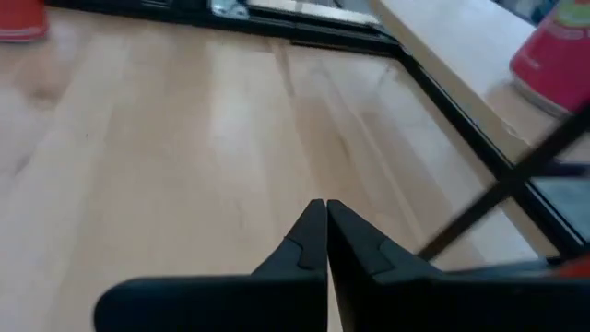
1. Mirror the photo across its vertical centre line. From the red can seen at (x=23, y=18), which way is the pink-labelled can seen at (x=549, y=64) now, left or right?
left
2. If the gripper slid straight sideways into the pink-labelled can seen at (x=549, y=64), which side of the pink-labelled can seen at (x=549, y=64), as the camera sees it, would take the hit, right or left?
left
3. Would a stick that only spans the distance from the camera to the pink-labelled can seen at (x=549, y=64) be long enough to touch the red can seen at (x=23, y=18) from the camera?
no
